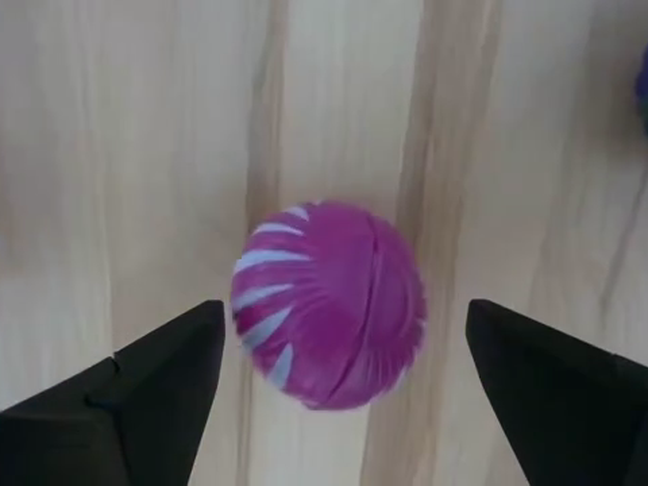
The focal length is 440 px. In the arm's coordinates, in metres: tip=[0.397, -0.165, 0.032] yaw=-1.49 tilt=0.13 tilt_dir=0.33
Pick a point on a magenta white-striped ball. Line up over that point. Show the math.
Magenta white-striped ball: pixel (330, 305)
Going straight down, the gripper lands at: (350, 323)
Gap right in the image ≈ -0.005 m
Gap up in the image ≈ 0.008 m
Image right, in the arm's axes = (cos(yaw), sin(yaw)) = (cos(-1.49), sin(-1.49)) = (0.081, -0.997)
Image up, in the arm's axes = (-sin(yaw), cos(yaw)) = (0.997, 0.081)
Move = gap right * image right + gap up * image up = -0.005 * (0.081, -0.997) + 0.008 * (0.997, 0.081) = (0.008, 0.006) m
New position = tip + move = (0.397, -0.165) + (0.008, 0.006) = (0.405, -0.159) m
Length of the move = sqrt(0.008^2 + 0.006^2) = 0.010 m
Lined up before the move (within 0.02 m)? 0.010 < 0.02, so yes
